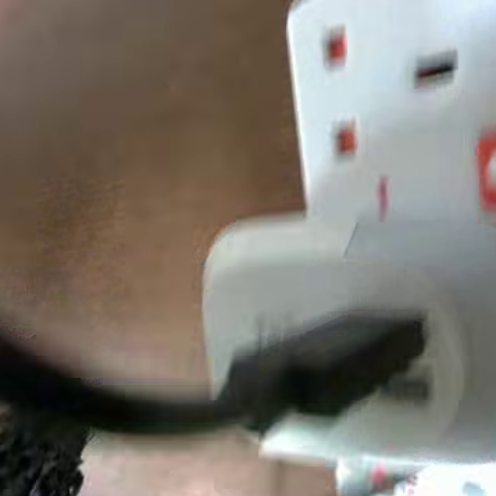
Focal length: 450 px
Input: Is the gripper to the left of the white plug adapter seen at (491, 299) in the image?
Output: yes
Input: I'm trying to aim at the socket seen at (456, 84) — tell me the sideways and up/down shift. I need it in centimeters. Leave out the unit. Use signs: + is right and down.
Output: [3.4, -6.3]
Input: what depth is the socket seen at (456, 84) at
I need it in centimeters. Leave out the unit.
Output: 9.8
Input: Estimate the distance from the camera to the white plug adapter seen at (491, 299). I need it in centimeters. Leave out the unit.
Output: 7.1
